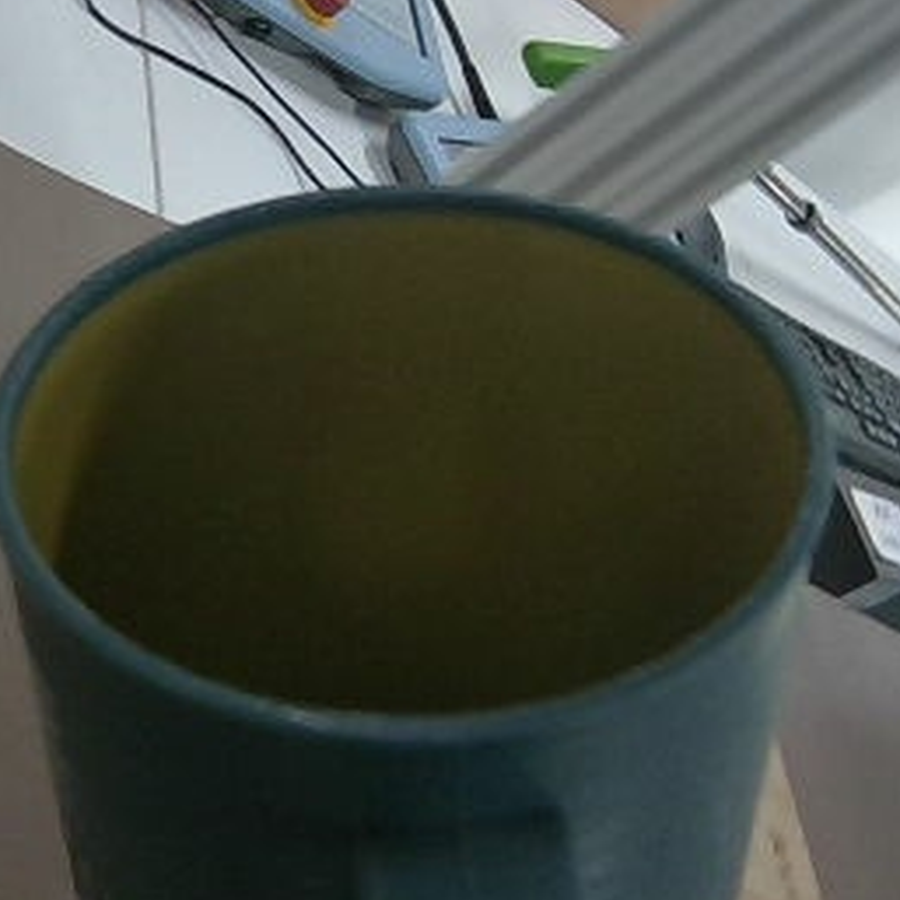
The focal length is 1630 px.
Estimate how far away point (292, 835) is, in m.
0.114
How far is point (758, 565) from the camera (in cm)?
14.6
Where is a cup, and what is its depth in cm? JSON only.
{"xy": [379, 821], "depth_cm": 11.1}
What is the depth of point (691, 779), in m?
0.120
